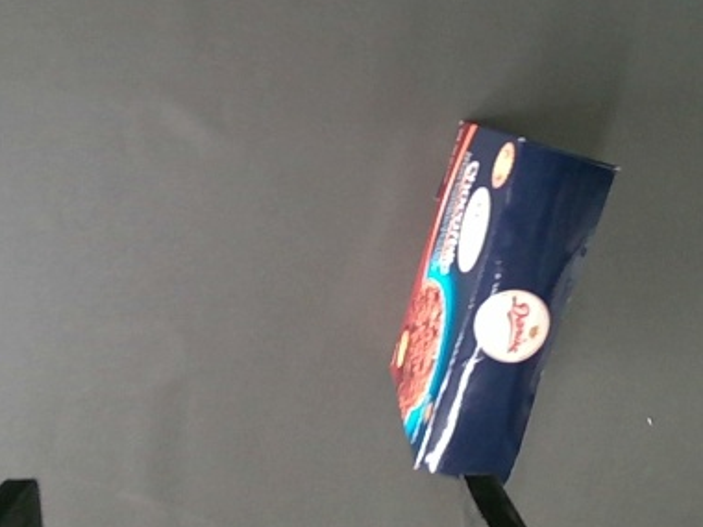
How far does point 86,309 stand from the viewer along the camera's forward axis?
0.430 m

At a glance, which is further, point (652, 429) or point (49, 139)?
point (652, 429)

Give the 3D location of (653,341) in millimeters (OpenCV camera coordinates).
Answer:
(181, 46, 446)

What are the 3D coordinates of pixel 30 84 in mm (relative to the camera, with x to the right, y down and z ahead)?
(-184, -103, 396)

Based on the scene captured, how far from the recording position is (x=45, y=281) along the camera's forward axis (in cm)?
42.4

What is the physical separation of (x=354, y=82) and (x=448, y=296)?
0.451ft

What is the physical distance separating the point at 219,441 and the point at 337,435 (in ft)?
0.247

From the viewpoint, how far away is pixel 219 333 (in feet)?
1.430

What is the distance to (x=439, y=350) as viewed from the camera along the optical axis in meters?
0.339

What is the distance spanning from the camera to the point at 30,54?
39.2 cm

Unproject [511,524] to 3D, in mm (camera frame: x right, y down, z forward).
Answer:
(27, 45, 126)

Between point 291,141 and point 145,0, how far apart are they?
0.112m

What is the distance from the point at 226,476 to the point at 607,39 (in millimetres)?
346

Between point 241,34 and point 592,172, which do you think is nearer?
point 592,172

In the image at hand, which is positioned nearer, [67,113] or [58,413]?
[67,113]

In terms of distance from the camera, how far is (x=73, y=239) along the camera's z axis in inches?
16.48

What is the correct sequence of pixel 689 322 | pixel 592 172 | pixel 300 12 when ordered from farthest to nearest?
1. pixel 689 322
2. pixel 300 12
3. pixel 592 172

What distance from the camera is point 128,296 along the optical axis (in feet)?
1.406

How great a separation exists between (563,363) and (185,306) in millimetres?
232

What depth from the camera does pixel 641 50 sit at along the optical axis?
404mm

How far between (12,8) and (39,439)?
0.869 ft

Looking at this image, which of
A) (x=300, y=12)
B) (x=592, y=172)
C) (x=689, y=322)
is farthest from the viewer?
(x=689, y=322)

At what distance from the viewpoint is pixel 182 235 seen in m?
0.420
